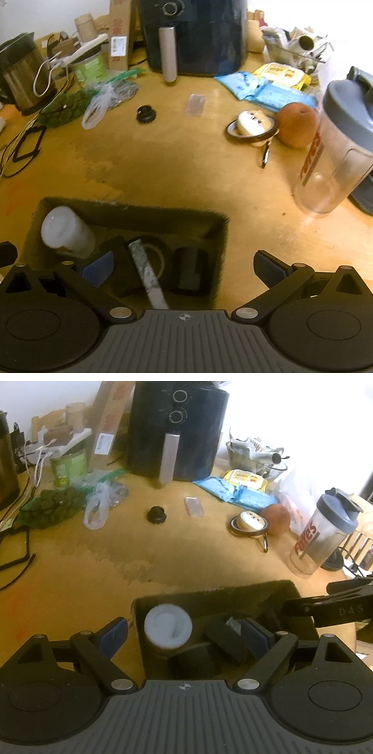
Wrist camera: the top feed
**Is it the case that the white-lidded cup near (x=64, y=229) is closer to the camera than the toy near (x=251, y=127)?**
Yes.

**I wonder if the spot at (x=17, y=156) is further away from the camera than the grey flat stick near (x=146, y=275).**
Yes.

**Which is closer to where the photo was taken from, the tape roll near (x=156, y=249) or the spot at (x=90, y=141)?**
Looks like the tape roll near (x=156, y=249).

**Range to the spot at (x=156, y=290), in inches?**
8.1 inches, roughly.

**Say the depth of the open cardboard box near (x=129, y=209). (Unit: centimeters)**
About 22.1 centimeters from the camera.

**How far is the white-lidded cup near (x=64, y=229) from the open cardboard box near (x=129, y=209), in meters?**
approx 0.085 meters

